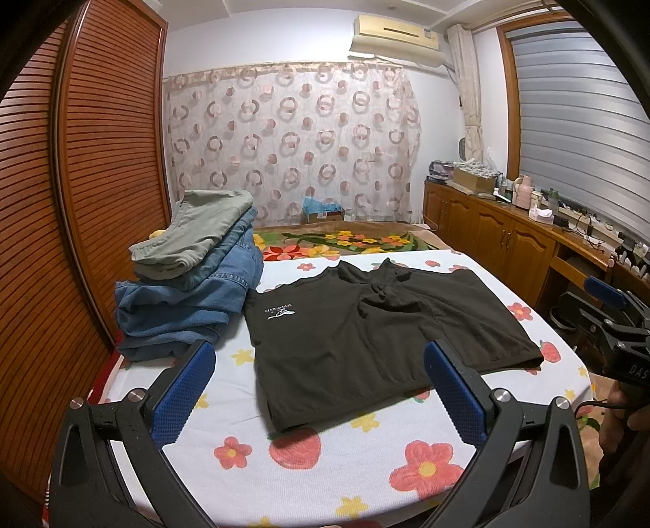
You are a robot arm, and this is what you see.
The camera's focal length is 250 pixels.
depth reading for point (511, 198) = 137.0 cm.
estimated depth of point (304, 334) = 27.8 cm.
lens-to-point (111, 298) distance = 61.8 cm.
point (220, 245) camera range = 29.3 cm.
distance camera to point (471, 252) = 158.9 cm.
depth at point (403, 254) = 51.1 cm.
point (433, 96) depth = 170.2 cm.
